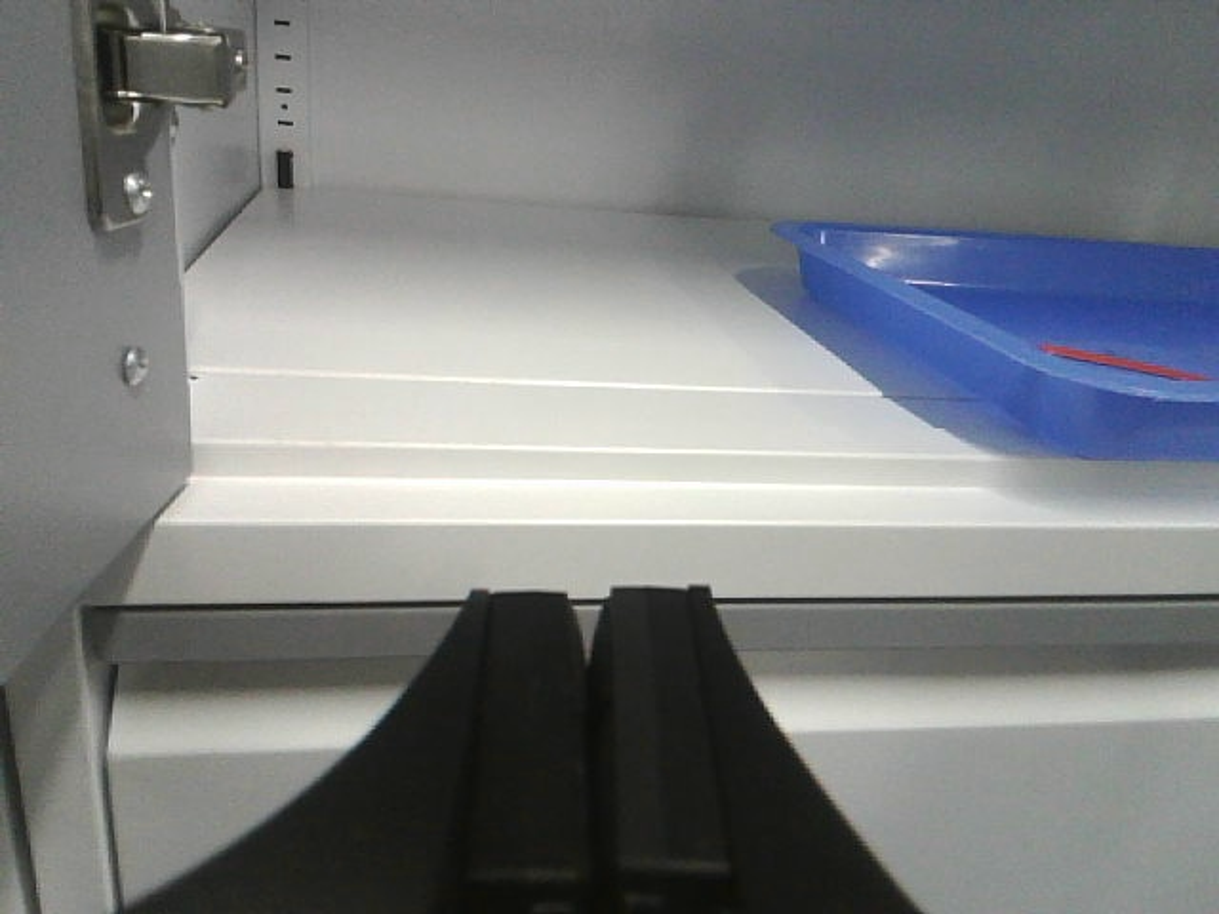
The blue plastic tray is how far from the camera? 42.2 cm or so.
